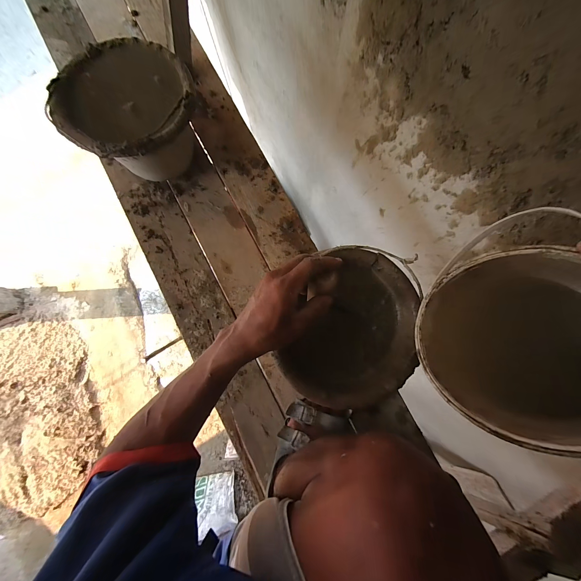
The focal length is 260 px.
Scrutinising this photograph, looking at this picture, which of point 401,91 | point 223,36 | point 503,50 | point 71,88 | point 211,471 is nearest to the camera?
point 503,50

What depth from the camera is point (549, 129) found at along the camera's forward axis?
372 mm

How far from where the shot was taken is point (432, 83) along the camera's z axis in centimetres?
49.1

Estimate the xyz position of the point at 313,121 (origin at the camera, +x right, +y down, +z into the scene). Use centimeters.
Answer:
(8.9, -64.9, 98.9)

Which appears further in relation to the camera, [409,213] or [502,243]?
[409,213]

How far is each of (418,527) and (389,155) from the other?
78.5 centimetres

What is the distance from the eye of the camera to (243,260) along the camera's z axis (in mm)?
592

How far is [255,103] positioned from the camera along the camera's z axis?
4.930ft

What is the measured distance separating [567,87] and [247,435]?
747 mm

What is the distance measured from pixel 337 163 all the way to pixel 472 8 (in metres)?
0.647

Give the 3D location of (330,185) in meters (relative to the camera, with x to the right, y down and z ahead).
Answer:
(0.185, -0.486, 1.193)

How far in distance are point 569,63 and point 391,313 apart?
15.29 inches

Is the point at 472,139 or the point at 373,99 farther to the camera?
the point at 373,99

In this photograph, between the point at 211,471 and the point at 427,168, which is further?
the point at 211,471

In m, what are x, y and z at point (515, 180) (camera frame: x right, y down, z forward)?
(0.394, -0.193, 0.451)

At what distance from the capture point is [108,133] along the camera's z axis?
486 millimetres

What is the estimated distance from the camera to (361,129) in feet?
2.492

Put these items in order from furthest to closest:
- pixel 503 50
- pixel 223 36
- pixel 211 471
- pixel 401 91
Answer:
pixel 211 471
pixel 223 36
pixel 401 91
pixel 503 50

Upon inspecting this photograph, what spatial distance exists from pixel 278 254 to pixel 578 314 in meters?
0.486

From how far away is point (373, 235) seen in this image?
3.435ft

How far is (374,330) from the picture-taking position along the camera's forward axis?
45.1 cm

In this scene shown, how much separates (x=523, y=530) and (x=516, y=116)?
2.725ft

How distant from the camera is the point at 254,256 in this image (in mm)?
592
